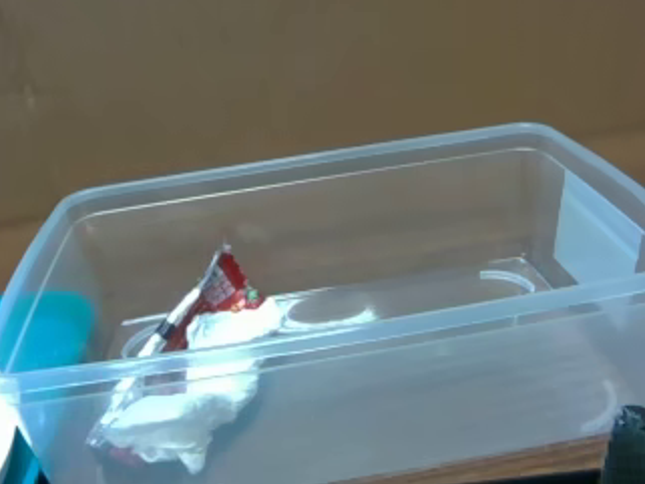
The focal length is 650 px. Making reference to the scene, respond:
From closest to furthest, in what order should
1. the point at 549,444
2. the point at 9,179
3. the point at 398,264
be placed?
the point at 549,444 < the point at 398,264 < the point at 9,179

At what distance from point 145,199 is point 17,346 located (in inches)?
5.69

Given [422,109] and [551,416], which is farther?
[422,109]

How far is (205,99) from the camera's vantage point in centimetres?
58.1

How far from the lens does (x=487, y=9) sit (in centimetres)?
57.8

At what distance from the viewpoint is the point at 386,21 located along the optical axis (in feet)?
1.873

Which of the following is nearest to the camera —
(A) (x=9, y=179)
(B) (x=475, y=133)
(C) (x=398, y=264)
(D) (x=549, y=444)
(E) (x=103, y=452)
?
(E) (x=103, y=452)

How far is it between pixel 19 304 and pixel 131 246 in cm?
12.2

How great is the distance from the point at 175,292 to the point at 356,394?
19.9cm

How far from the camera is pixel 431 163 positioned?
16.80 inches

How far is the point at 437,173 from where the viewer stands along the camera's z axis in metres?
0.430

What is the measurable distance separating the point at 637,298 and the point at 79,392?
22.7 cm

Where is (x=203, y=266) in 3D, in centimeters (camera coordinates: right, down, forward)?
(-8.0, 1.6, 43.5)

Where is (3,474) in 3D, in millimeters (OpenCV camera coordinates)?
(-152, 111, 308)

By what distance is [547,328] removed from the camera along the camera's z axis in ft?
0.909

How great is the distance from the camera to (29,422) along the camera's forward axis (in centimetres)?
26.6

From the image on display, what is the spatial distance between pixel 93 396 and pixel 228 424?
0.058 meters

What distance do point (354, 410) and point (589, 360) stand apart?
0.105 metres

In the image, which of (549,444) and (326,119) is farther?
(326,119)

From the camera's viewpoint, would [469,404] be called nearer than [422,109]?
Yes

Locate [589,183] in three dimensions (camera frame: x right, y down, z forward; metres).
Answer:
(0.148, -0.033, 0.369)

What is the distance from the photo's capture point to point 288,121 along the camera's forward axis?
60.3cm

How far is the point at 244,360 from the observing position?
25.9 cm
